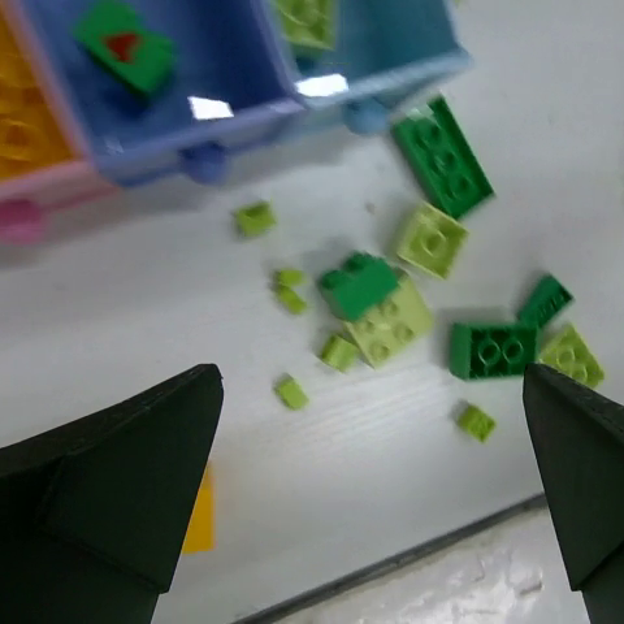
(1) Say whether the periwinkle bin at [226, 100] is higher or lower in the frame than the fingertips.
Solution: higher
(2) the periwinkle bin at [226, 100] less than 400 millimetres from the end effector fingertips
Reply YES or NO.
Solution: YES
